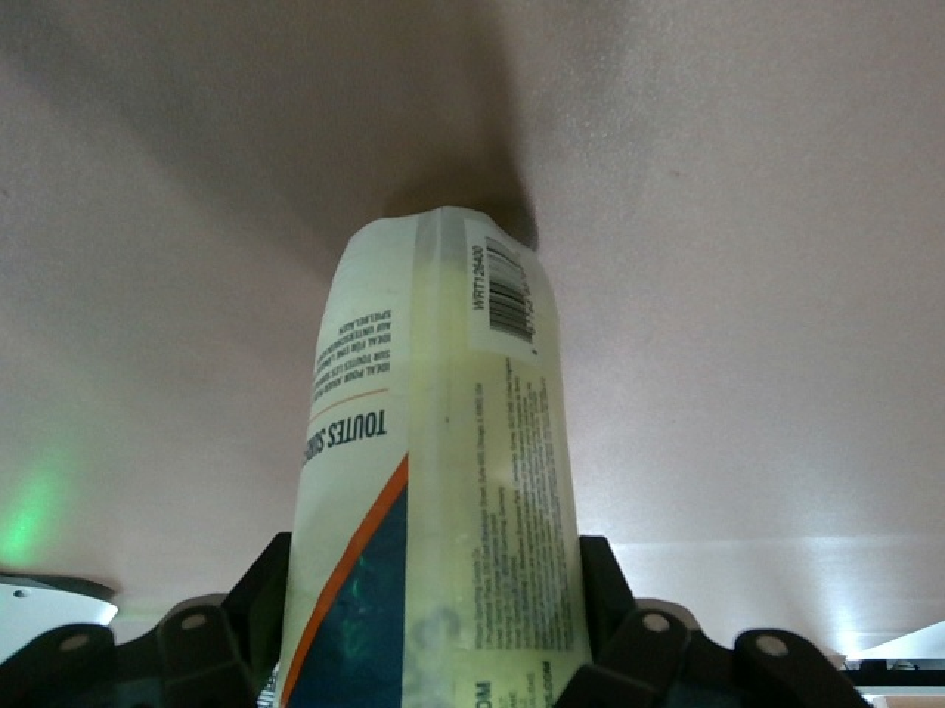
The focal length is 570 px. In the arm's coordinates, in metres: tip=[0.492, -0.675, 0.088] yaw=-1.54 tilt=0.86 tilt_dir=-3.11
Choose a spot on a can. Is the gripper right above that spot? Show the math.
Can: pixel (436, 487)
Spot straight below the gripper: (448, 317)
Gap right in the picture ≈ 0.003 m
Gap up in the picture ≈ 0.064 m, ignoring height (the point only appears below the landing spot because of the viewpoint)
Picture right, in the arm's axes = (cos(yaw), sin(yaw)) = (cos(-1.54), sin(-1.54)) = (0.031, -1.000)
Picture up, in the arm's axes = (-sin(yaw), cos(yaw)) = (1.000, 0.031)
Move = gap right × picture right + gap up × picture up = 0.003 × (0.031, -1.000) + 0.064 × (1.000, 0.031) = (0.064, -0.001) m
New position = tip + move = (0.492, -0.675) + (0.064, -0.001) = (0.556, -0.676) m
Distance to move = √(0.064² + (-0.001)²) = 0.064 m
Lined up (within 0.02 m)? 0.064 ≥ 0.02, so no
